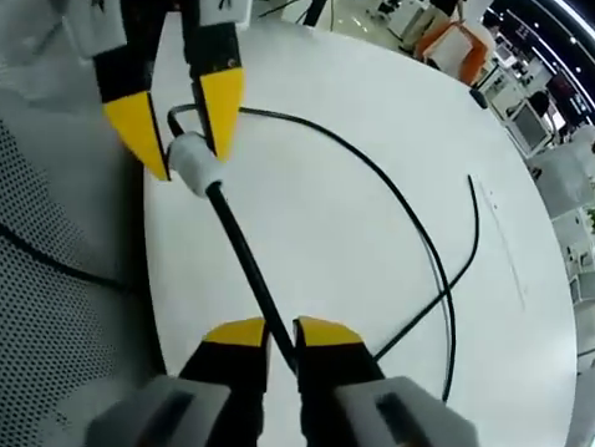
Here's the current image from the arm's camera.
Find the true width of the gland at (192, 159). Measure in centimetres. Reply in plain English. To grasp the gland at (192, 159), the gripper must open about 1.9 cm.
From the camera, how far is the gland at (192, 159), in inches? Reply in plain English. Relative to the camera, the gland at (192, 159) sits at a depth of 4.4 in.
